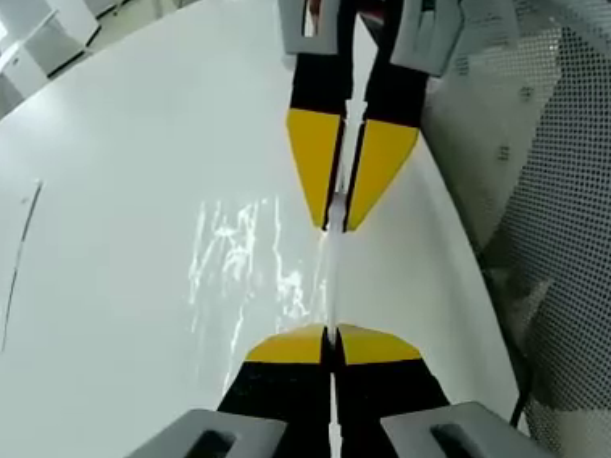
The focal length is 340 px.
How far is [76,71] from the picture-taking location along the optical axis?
67.3 centimetres

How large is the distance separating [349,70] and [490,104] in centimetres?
16.8

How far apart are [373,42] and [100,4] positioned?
4.843 meters

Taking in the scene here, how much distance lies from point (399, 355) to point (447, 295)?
151mm

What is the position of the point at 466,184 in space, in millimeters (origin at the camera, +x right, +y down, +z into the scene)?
(139, -34, 269)

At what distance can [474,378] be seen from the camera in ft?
0.629

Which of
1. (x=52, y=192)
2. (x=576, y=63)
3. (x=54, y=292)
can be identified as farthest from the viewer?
(x=52, y=192)

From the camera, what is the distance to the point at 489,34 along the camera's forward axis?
20.7 cm

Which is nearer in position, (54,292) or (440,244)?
(440,244)

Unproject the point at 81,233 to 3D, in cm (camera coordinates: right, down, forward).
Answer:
(-28.1, 1.8, 36.3)

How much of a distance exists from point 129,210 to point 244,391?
335mm

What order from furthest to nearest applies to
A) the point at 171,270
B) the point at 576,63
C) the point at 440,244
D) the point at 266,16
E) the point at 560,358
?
1. the point at 266,16
2. the point at 171,270
3. the point at 440,244
4. the point at 560,358
5. the point at 576,63

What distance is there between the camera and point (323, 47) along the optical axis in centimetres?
12.0

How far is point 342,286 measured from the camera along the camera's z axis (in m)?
0.250

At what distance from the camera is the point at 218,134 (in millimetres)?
367

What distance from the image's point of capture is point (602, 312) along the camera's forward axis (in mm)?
147

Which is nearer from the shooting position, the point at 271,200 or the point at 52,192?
the point at 271,200

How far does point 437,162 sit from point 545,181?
0.389 ft

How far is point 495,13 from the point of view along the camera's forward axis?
19.3 cm

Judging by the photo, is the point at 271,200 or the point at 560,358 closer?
the point at 560,358

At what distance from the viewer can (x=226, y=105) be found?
0.389 meters

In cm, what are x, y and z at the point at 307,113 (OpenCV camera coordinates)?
(0.0, -4.5, 12.8)

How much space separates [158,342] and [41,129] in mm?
628
